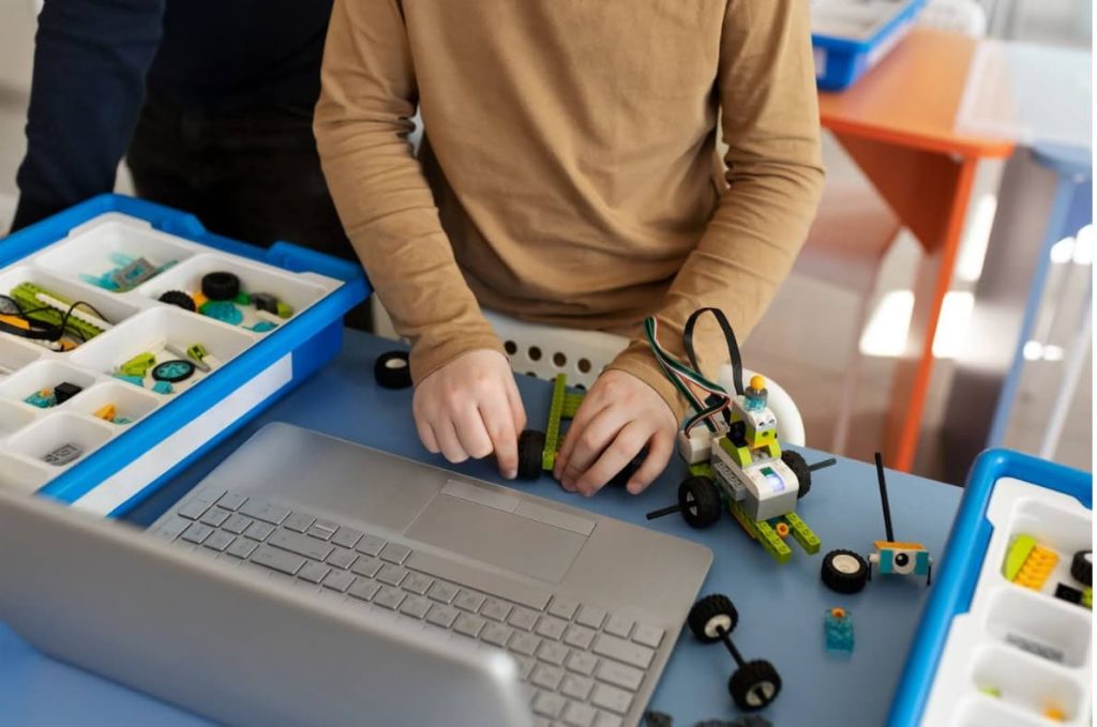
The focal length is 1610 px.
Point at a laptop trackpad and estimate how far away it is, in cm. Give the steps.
Position in the image: (498, 538)
Opposite edges: (417, 517), (573, 557)
Apparent size = √((573 - 417)² + (557 - 517)²) = 161 px
True size ≈ 10.0 cm
Distance from the camera = focal length · true size / apparent size = 1610 · 10.0 / 161 = 100.0 cm
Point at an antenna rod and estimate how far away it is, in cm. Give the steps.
Position in the image: (884, 497)
Opposite edges: (877, 452), (891, 541)
Apparent size = √((891 - 877)² + (541 - 452)²) = 90 px
True size ≈ 5.7 cm
Distance from the camera = focal length · true size / apparent size = 1610 · 5.7 / 90 = 102.0 cm
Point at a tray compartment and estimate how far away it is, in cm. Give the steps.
Position in the image: (249, 284)
Opposite edges: (141, 286), (324, 296)
Apparent size = √((324 - 141)² + (296 - 286)²) = 183 px
True size ≈ 13.4 cm
Distance from the camera = focal length · true size / apparent size = 1610 · 13.4 / 183 = 117.9 cm
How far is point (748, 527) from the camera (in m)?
1.017
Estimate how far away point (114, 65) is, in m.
1.225
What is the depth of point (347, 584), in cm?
96.8
